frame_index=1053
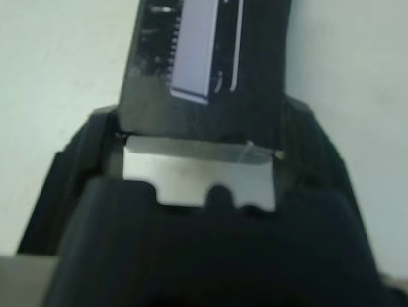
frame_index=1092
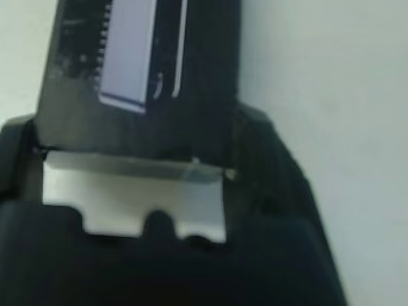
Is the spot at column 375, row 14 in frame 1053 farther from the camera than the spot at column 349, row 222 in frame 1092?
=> Yes
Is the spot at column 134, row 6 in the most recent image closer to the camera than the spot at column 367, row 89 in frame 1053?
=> Yes
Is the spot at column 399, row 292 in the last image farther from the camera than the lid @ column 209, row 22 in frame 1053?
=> Yes
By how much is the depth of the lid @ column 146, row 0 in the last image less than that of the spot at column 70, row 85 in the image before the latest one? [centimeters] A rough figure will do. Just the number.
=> 6
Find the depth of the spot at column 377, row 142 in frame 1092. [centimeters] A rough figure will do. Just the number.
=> 15
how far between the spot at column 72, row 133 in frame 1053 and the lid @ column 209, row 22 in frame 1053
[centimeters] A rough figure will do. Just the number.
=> 10
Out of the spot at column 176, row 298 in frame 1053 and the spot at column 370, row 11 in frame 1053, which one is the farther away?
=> spot at column 370, row 11 in frame 1053
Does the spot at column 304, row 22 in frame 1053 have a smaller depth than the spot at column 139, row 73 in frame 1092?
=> No
